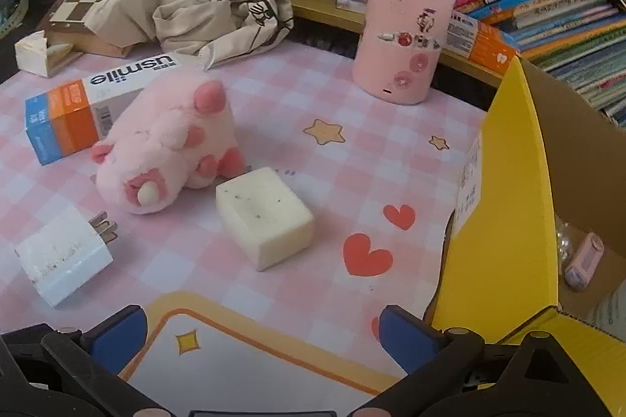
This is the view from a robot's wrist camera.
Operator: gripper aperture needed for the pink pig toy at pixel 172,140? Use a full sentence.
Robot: The width of the pink pig toy at pixel 172,140 is 95 mm.
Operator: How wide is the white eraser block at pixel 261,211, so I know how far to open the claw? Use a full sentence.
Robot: The estimated width of the white eraser block at pixel 261,211 is 47 mm.
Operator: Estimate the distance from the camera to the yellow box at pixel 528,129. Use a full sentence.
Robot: The distance from the camera to the yellow box at pixel 528,129 is 151 mm.
